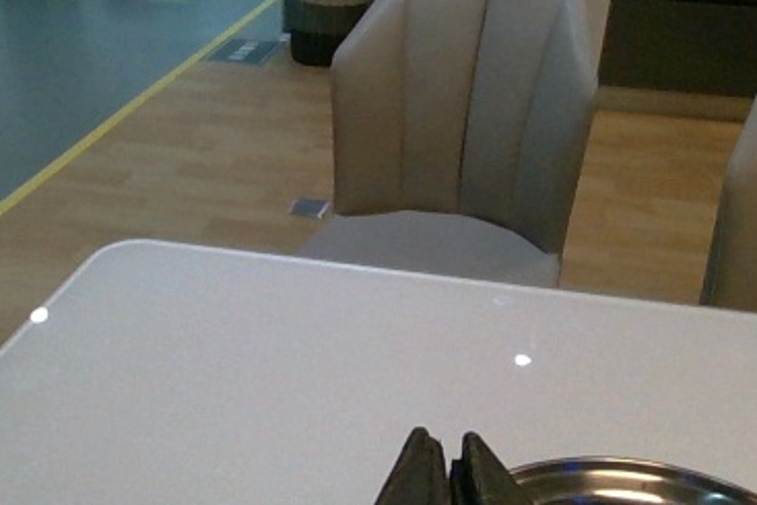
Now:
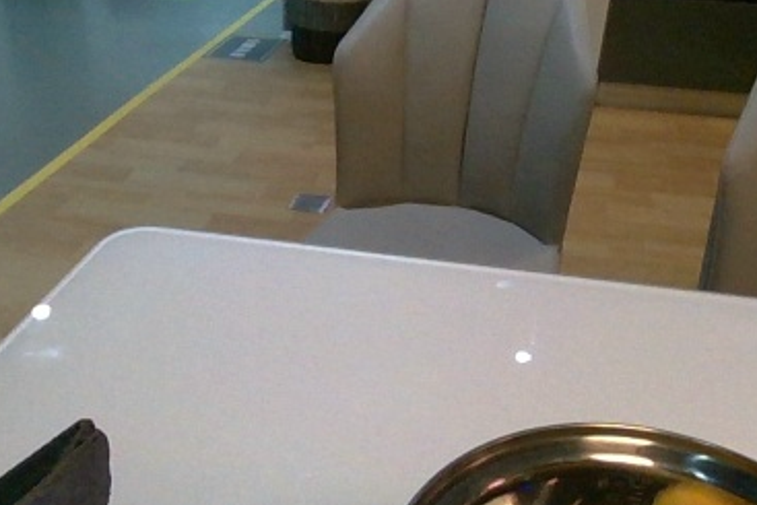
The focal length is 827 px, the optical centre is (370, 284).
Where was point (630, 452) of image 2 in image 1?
[636, 488]
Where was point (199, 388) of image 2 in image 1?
[191, 408]
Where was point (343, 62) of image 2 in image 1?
[341, 68]
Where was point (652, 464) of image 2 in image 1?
[660, 501]
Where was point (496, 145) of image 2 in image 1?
[495, 152]
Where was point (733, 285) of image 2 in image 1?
[735, 297]
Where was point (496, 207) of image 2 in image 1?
[495, 214]
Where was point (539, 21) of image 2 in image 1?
[539, 27]
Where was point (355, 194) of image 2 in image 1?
[354, 201]
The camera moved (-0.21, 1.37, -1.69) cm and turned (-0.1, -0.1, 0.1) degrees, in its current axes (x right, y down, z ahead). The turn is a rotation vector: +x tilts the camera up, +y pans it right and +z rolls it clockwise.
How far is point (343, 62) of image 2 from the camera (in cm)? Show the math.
Match in image 1: (341, 68)
Lens distortion: small
Without the rotation = (341, 68) rotated by (0.1, 0.1, -0.1) degrees = (342, 67)
Disparity in y = 67 - 62 = 5 px, too small to triangulate
Depth by eye ≈ 147.2 cm
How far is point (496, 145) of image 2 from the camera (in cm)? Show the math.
Match in image 1: (495, 152)
Lens distortion: small
Without the rotation = (495, 152) rotated by (0.1, 0.1, -0.1) degrees = (496, 150)
Disparity in y = 150 - 145 = 5 px, too small to triangulate
Depth by eye ≈ 151.6 cm
